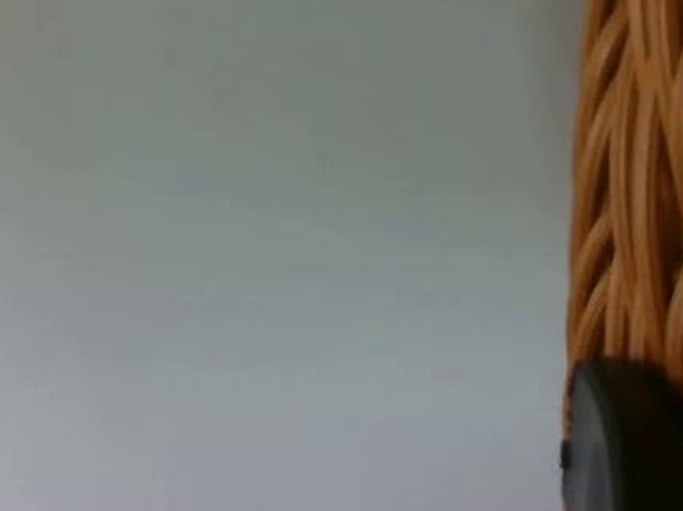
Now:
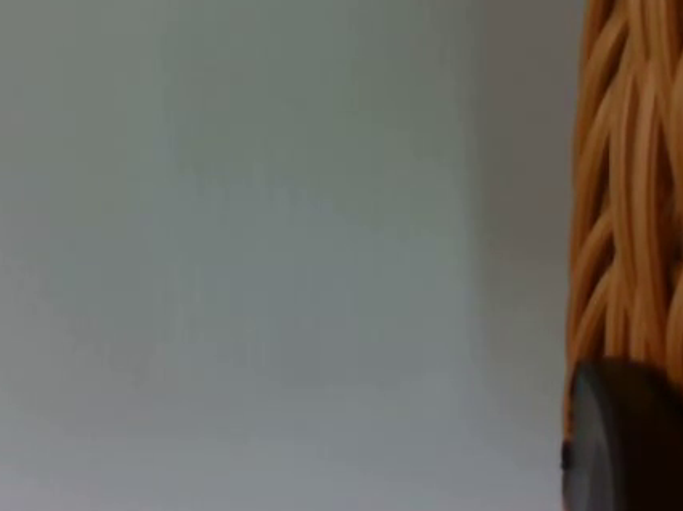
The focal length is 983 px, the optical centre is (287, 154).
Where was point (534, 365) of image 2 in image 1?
[513, 502]
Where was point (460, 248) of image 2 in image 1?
[442, 416]
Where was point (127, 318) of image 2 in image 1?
[169, 496]
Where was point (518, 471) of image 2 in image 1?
out of view
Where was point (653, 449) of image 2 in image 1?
on the gripper
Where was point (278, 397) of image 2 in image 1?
out of view
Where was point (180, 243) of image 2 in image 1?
[206, 437]
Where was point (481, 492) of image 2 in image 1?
out of view
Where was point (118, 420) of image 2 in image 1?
out of view
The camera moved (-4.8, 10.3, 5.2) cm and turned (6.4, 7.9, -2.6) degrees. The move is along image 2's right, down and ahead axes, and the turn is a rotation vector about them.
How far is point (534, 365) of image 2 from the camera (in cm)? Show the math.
Match in image 1: (513, 502)
Lens distortion: small
Without the rotation = (513, 502) rotated by (-6.4, -7.9, 2.6) degrees = (362, 630)
Disparity in y = 630 - 365 = 265 px
Pixels from centre = 630 - 154 = 476 px
Depth = (focal length * move down - pixels from centre * move ahead) / disparity = (983 * 10.3 - 476 * 5.2) / 265 = (10124.9 - 2475.2) / 265 = 7649.7 / 265 = 28.9 cm
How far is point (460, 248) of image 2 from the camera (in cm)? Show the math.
Match in image 1: (442, 416)
Lens distortion: small
Without the rotation = (442, 416) rotated by (-6.4, -7.9, 2.6) degrees = (293, 538)
Disparity in y = 538 - 248 = 290 px
Pixels from centre = 538 - 154 = 384 px
Depth = (focal length * move down - pixels from centre * move ahead) / disparity = (983 * 10.3 - 384 * 5.2) / 290 = (10124.9 - 1996.8) / 290 = 8128.1 / 290 = 28.0 cm
